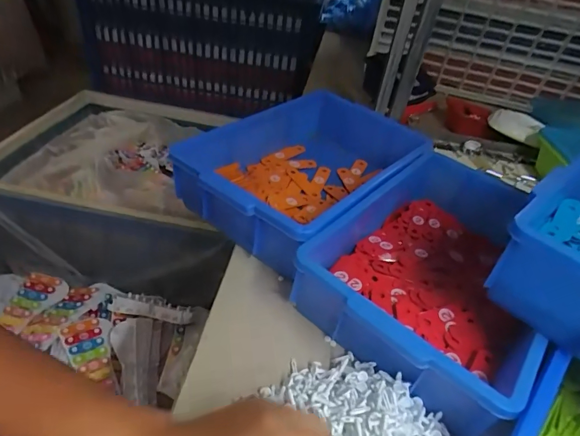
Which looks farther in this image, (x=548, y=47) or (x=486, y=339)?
(x=548, y=47)

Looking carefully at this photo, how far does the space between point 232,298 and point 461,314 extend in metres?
0.272

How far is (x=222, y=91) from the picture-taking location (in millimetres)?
1431

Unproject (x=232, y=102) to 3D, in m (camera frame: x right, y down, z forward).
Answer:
(-0.213, -0.426, 1.458)

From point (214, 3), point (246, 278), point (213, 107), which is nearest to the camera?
point (246, 278)

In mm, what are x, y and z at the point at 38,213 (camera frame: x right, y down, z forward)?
(-624, -12, 981)

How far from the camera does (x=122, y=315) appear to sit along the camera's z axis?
100.3 cm

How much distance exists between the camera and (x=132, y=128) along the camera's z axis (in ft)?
4.253

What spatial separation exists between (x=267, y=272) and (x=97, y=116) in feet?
3.902

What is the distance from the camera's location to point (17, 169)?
1201 millimetres

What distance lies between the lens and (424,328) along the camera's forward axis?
17.26 inches

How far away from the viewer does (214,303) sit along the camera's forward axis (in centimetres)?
47.3

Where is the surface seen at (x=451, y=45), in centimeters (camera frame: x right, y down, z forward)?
(44.2, -47.1, 108.1)

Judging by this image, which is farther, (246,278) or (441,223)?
(441,223)

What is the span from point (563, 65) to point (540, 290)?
3.161 ft

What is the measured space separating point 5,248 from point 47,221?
20.9 centimetres

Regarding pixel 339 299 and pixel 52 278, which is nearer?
pixel 339 299

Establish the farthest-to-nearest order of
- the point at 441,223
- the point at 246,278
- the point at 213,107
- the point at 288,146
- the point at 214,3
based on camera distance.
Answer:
the point at 213,107 → the point at 214,3 → the point at 288,146 → the point at 441,223 → the point at 246,278

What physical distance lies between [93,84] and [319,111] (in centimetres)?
118.6

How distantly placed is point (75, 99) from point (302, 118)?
3.501 ft

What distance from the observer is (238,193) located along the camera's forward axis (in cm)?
47.9

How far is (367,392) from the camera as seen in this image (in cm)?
37.8

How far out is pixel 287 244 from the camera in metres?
0.460
